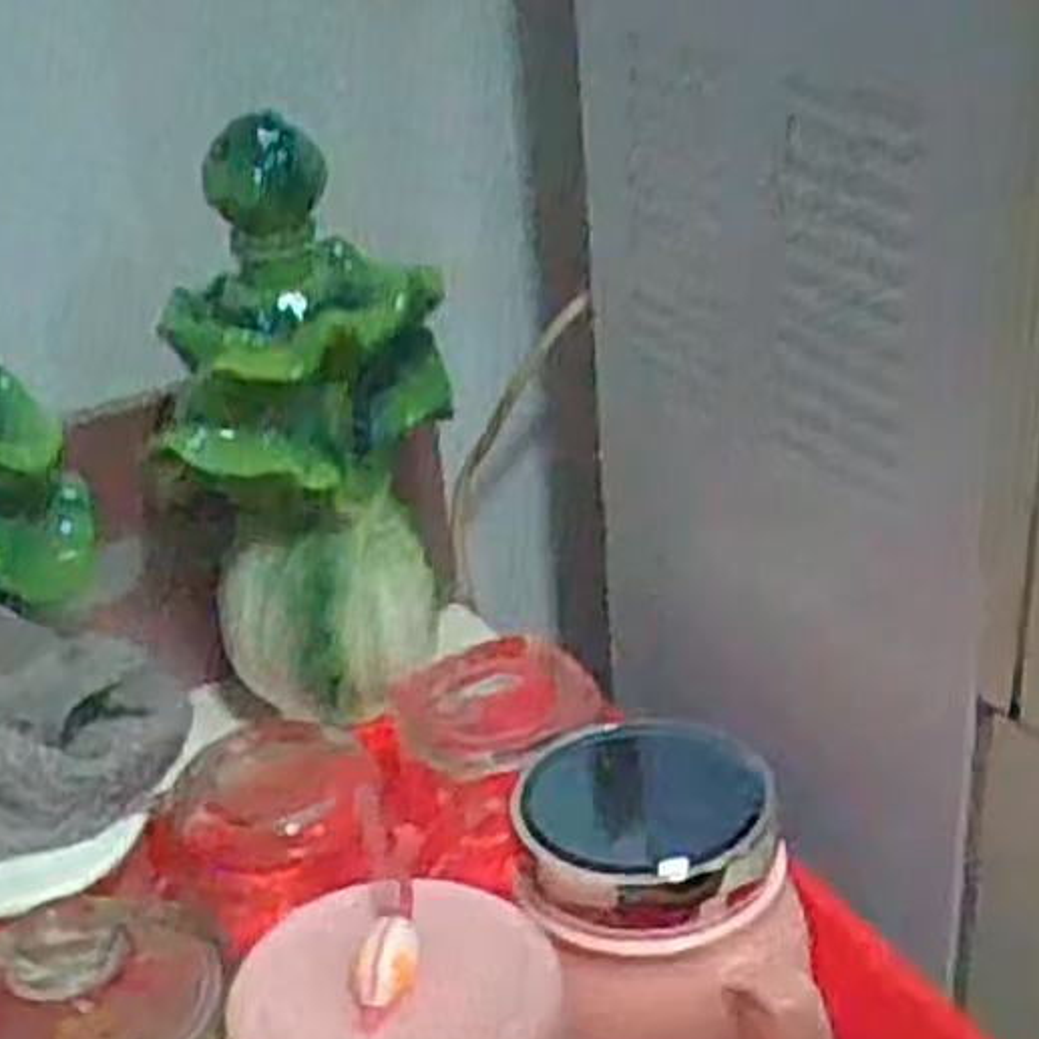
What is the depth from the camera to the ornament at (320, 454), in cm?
63.3
